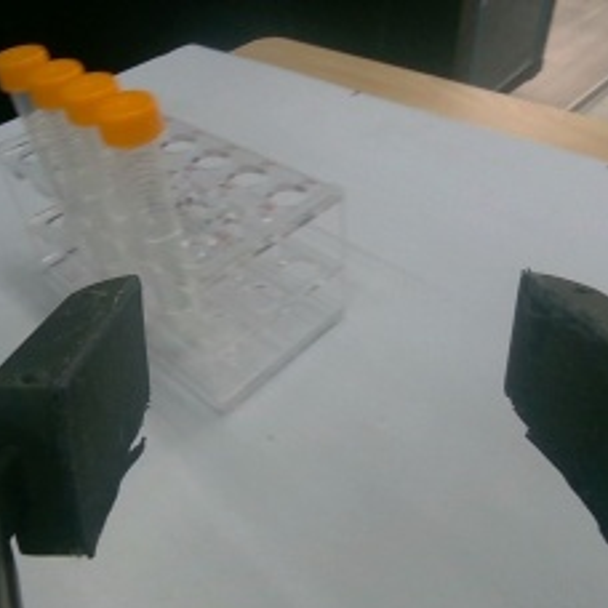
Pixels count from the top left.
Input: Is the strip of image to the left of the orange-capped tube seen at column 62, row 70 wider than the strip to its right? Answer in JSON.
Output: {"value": "no"}
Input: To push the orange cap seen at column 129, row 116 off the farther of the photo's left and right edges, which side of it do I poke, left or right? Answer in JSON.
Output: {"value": "left"}
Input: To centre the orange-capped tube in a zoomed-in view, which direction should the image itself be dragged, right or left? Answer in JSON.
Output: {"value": "right"}
